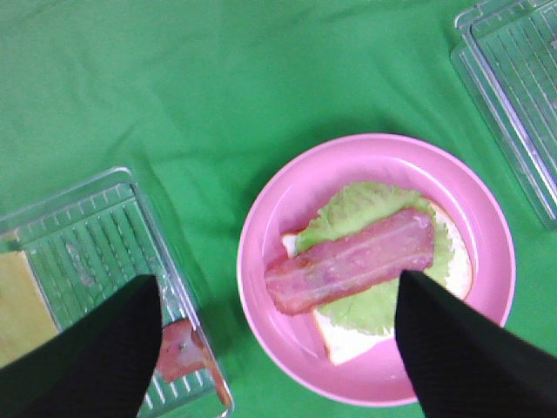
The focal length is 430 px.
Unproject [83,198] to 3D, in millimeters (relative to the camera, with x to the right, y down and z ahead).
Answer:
(-159, 7, 357)

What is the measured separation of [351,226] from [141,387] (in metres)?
0.245

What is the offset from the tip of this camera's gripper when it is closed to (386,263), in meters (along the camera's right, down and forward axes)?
(0.084, 0.024, 0.206)

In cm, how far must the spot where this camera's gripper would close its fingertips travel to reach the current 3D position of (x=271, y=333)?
22.6

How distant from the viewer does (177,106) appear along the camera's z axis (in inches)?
14.27

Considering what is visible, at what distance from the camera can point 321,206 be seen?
0.352m

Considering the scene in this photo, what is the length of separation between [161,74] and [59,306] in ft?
0.684

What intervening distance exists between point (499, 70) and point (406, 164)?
0.382 feet

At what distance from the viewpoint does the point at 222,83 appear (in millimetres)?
364

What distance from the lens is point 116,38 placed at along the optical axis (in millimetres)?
365

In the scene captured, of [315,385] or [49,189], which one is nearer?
[315,385]

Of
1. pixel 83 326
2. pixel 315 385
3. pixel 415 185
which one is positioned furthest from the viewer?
pixel 415 185

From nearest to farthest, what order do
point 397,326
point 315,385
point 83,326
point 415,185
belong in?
point 83,326
point 397,326
point 315,385
point 415,185

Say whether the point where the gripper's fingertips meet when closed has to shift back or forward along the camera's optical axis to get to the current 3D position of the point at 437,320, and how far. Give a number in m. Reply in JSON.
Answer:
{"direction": "back", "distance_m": 0.026}

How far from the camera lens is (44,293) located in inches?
13.87

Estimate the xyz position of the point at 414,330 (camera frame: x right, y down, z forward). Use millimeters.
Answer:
(34, 35, 108)

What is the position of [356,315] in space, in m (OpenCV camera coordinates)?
(0.060, 0.095, 0.327)

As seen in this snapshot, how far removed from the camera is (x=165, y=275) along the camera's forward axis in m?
0.354

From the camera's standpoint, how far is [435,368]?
0.318 ft

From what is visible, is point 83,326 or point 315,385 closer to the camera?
point 83,326

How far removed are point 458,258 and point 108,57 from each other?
327mm

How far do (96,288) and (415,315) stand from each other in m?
0.310

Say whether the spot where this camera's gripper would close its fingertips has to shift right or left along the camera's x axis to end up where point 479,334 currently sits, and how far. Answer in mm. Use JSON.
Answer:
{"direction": "right", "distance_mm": 39}

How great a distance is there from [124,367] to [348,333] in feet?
0.854

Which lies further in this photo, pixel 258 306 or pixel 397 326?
pixel 258 306

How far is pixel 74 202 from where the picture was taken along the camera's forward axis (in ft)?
1.170

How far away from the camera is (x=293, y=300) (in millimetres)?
329
